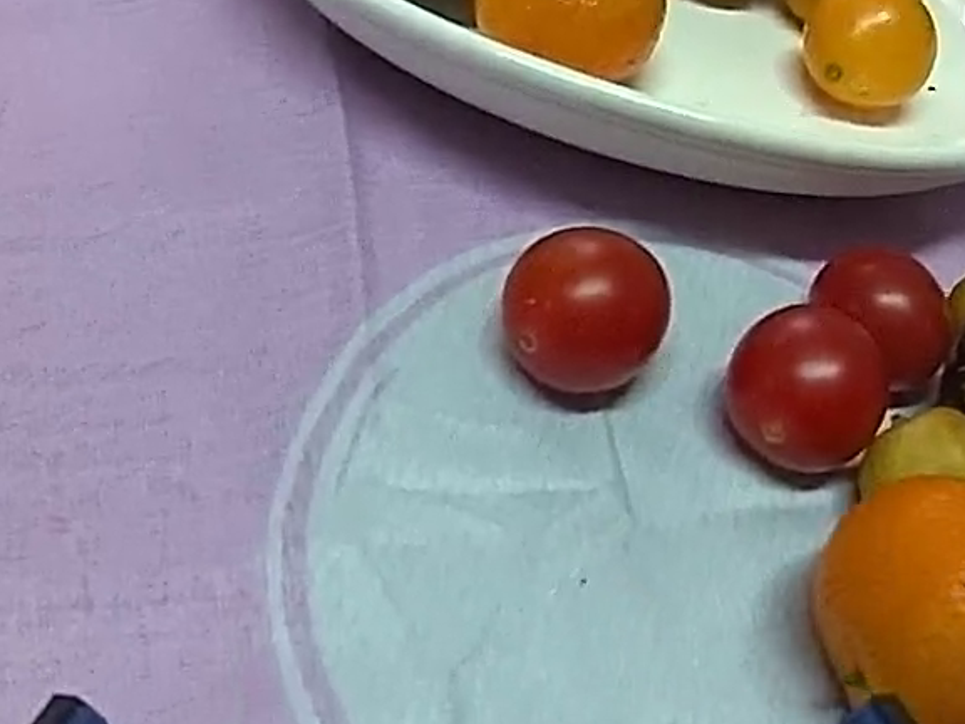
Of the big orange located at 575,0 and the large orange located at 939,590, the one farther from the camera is the big orange.
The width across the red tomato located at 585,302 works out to 2.9cm.
